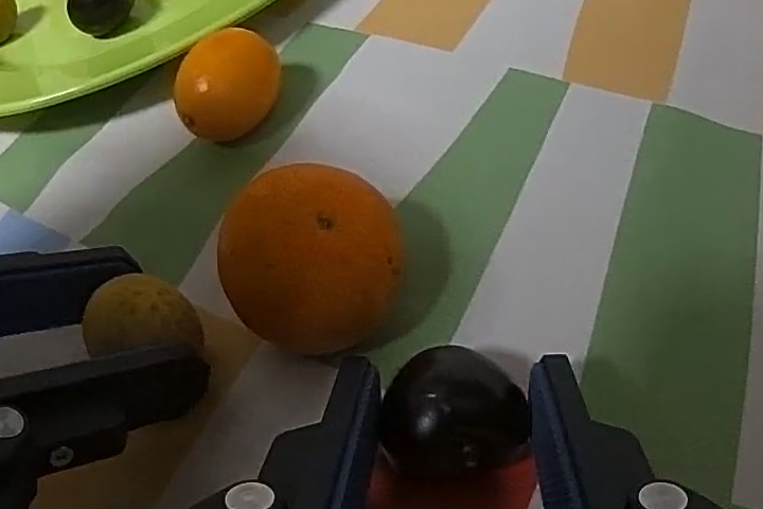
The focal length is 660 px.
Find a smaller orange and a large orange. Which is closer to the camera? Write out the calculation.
Smaller orange: pixel (226, 84), depth ~ 17.3 cm
Large orange: pixel (308, 257), depth ~ 12.4 cm
Depths: 12.4 < 17.3
Answer: large orange
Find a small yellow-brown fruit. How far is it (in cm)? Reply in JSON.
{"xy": [141, 315], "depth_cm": 12.5}
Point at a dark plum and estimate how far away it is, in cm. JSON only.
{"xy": [455, 416], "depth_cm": 11.1}
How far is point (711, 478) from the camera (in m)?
0.119
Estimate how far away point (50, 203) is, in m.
0.174
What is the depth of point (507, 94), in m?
0.199
